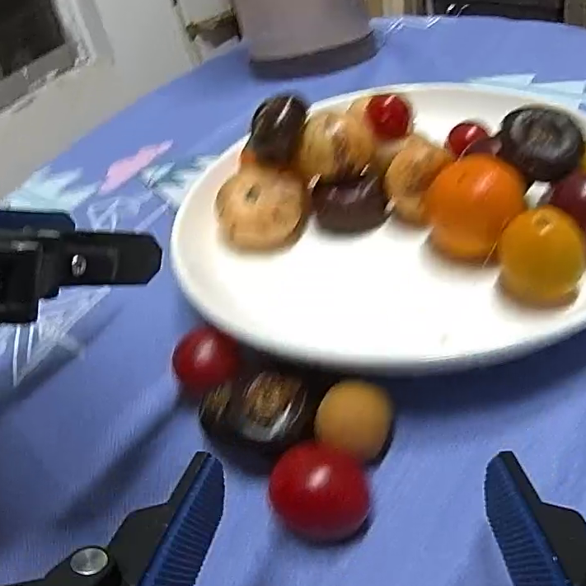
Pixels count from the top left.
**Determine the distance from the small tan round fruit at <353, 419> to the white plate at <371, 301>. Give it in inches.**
about 2.9 in

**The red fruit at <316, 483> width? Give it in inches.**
about 1.2 in

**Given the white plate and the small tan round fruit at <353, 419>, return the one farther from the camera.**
the white plate

